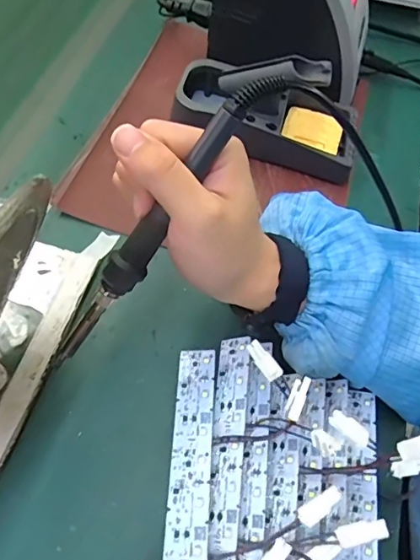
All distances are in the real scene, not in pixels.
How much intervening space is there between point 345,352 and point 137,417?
14.3cm

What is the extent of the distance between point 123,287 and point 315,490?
0.553ft

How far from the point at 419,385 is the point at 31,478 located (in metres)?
0.247

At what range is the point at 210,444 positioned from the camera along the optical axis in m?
0.304

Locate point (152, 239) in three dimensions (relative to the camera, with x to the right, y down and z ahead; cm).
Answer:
(-3.0, -2.2, 26.1)

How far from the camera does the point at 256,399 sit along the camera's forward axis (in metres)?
0.322

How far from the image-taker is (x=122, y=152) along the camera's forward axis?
0.236m

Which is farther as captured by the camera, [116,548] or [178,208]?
[116,548]

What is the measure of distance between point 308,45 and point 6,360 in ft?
1.226

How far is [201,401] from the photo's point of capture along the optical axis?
0.320 m

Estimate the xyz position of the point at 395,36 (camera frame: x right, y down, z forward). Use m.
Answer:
(0.220, -0.289, 0.553)

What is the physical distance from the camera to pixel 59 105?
0.455m

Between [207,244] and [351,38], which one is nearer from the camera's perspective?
[207,244]

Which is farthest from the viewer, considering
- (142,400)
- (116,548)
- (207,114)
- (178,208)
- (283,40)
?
(283,40)

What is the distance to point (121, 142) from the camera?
237 millimetres

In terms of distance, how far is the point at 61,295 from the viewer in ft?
1.173

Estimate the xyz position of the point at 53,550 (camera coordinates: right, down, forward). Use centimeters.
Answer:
(-8.8, 15.3, 28.9)

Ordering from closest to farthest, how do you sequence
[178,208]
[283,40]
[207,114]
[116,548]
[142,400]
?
[178,208] → [116,548] → [142,400] → [207,114] → [283,40]

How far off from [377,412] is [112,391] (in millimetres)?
181

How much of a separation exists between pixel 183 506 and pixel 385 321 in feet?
0.530

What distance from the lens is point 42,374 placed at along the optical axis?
332 millimetres

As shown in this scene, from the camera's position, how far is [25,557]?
28.6 cm

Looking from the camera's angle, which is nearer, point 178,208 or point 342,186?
point 178,208
